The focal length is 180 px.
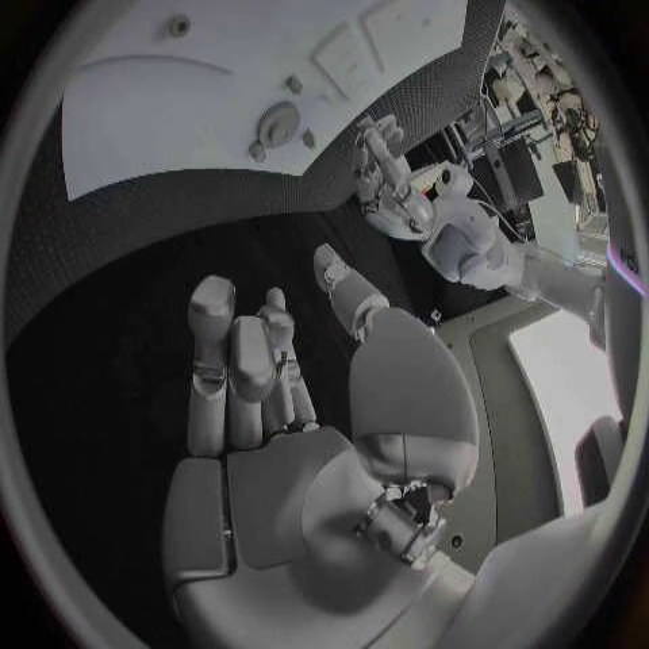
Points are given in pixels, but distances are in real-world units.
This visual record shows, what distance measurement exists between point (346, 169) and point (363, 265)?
1250 millimetres

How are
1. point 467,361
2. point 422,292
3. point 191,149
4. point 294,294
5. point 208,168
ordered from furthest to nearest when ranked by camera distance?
point 422,292, point 467,361, point 294,294, point 208,168, point 191,149

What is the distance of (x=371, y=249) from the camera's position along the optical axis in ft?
6.005

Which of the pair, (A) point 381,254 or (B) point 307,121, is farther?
(A) point 381,254

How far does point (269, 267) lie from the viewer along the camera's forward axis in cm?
84.9

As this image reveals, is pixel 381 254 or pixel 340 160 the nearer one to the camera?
pixel 340 160

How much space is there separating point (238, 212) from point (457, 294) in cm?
304.9

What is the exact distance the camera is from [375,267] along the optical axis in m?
1.858

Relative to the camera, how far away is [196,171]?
0.169m

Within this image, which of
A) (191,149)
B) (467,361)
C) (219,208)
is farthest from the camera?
(467,361)

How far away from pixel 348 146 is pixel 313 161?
0.090 metres

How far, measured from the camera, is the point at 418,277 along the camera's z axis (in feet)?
8.231

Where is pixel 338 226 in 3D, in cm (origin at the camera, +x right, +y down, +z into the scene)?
(15.9, -63.5, 140.2)

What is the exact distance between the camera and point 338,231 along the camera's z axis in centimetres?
139.1

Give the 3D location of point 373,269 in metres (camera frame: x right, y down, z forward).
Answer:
(0.572, -0.450, 1.823)

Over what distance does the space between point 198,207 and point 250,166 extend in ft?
0.323

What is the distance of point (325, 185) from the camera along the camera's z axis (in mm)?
469

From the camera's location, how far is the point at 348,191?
0.619m

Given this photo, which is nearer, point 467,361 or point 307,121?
point 307,121

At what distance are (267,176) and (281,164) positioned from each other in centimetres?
3.3

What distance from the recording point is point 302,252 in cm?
103.0

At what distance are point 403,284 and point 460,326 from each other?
3.334ft

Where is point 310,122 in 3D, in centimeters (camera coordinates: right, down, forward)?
(-1.4, -24.2, 20.9)
